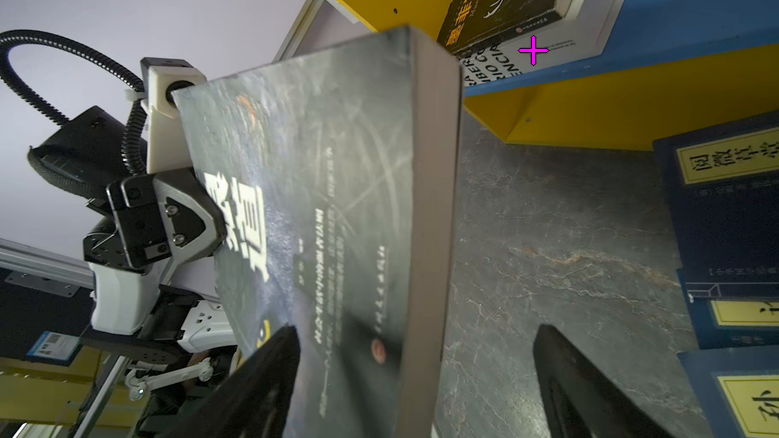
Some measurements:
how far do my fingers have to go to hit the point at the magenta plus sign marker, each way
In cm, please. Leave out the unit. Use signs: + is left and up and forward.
[-11.7, 6.5, 23.5]
